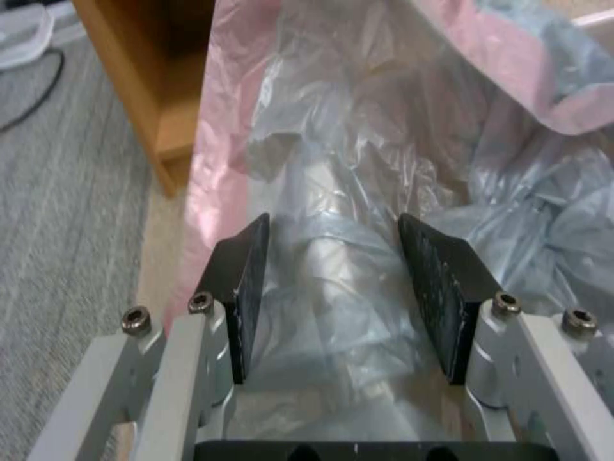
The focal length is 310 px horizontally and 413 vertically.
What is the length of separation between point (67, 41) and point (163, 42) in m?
0.40

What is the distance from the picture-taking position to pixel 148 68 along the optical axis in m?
0.46

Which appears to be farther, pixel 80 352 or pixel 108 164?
pixel 108 164

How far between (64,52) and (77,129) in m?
0.26

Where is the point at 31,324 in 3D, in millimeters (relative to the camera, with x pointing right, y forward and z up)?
(-365, 409, -94)

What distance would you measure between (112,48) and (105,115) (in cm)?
30.4

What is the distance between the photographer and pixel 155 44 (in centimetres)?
50.4

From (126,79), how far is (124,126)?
0.797 feet

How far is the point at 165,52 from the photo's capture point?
1.791ft

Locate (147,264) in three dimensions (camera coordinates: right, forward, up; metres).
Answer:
(-0.224, 0.437, -0.037)

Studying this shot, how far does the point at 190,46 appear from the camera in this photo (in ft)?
1.88

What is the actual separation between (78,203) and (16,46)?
47.6 centimetres

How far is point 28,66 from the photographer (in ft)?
2.33

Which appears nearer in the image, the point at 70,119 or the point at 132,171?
the point at 132,171

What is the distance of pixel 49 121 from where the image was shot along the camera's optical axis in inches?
24.05

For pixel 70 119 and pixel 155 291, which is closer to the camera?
pixel 155 291

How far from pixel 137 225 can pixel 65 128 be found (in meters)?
0.28

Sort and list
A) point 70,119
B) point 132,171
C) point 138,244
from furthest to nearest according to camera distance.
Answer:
point 70,119 → point 132,171 → point 138,244

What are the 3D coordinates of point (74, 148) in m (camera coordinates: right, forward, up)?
(-0.427, 0.568, 0.112)

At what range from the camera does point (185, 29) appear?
606mm

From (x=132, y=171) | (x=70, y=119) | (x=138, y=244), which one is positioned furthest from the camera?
(x=70, y=119)

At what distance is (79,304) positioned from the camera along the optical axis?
16.38 inches

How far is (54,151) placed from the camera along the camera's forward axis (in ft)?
1.87
